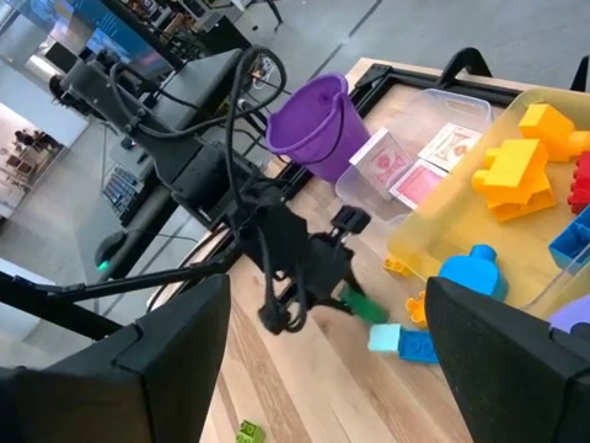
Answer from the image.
**Quick check: is the yellow block near (503, 182) narrow enough for fingers that open to 100 mm? Return a boolean.**
true

**Which way, right or left, should the orange block near (543, 124) be shifted to be centred horizontally in the image?**
left

